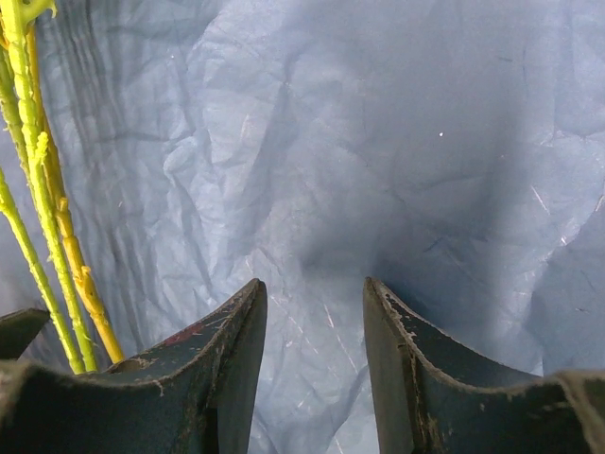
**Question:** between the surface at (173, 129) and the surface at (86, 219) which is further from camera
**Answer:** the surface at (86, 219)

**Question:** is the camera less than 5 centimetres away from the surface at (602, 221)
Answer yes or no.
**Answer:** no

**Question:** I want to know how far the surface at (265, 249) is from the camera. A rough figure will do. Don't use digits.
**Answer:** seventeen centimetres

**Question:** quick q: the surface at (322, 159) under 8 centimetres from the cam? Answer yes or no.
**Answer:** no

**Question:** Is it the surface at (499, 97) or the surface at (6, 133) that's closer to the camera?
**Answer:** the surface at (499, 97)

